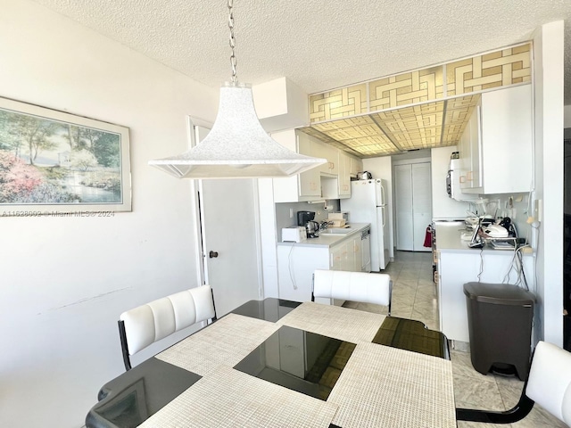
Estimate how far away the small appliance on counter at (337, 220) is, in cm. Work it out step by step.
Edges: (327, 219), (347, 219)
Actual size ≈ 34.2 cm
Size in the image = 347 - 327 = 20 px
Focal length ≈ 280 px
Distance = focal length * actual size / size in the image = 280 * 34.2 / 20 = 478.8 cm
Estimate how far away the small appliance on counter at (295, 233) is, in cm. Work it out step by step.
Edges: (281, 234), (306, 234)
Actual size ≈ 29.3 cm
Size in the image = 306 - 281 = 25 px
Distance = focal length * actual size / size in the image = 280 * 29.3 / 25 = 328.2 cm
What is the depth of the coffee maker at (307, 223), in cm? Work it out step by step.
Edges: (308, 210), (308, 237)
Actual size ≈ 35.9 cm
Size in the image = 237 - 210 = 27 px
Distance = focal length * actual size / size in the image = 280 * 35.9 / 27 = 372.3 cm
